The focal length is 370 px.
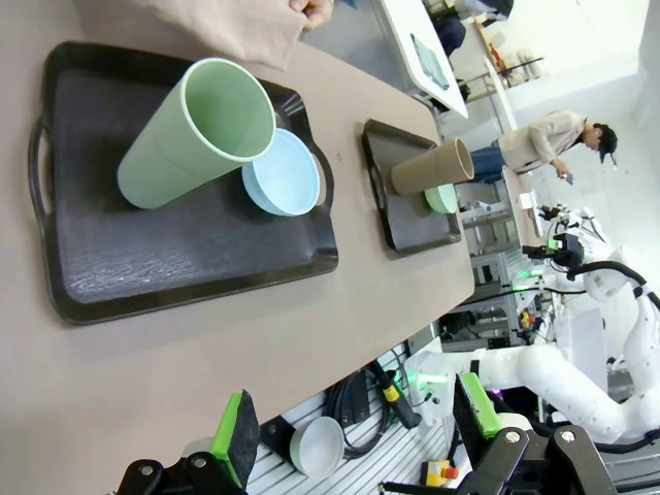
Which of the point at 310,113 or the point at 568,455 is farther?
the point at 310,113

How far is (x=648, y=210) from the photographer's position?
362.4 cm

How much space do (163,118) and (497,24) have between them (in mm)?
5514

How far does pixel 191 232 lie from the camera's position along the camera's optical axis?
38.7 centimetres

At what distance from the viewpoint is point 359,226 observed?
2.130 ft

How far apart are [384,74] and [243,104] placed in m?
3.169

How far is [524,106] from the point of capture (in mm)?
3518

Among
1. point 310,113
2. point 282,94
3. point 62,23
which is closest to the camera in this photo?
point 62,23

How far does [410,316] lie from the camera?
73.2 cm

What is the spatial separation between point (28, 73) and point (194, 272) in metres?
0.283

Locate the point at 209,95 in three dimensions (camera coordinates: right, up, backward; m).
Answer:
(-0.102, 0.134, -0.287)

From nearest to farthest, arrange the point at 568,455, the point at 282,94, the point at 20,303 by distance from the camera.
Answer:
1. the point at 568,455
2. the point at 20,303
3. the point at 282,94

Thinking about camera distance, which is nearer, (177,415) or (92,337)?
(92,337)

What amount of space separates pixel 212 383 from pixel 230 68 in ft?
1.019

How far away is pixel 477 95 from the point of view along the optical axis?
3920mm

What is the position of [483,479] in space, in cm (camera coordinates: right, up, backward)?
(3.7, -5.4, -7.3)

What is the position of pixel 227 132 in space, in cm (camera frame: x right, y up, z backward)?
(-9.1, 10.7, -31.1)

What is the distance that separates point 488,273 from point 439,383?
6.434ft

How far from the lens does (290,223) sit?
1.673 ft

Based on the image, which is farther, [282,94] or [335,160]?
[335,160]

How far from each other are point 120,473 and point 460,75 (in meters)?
4.834

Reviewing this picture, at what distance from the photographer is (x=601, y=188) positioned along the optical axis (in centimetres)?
412.9

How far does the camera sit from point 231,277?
41.9cm
